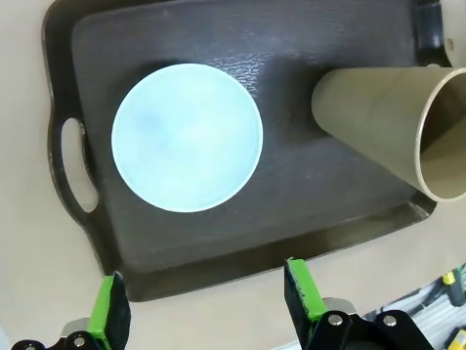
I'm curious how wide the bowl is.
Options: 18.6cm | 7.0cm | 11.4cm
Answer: 11.4cm
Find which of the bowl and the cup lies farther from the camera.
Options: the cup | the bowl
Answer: the bowl
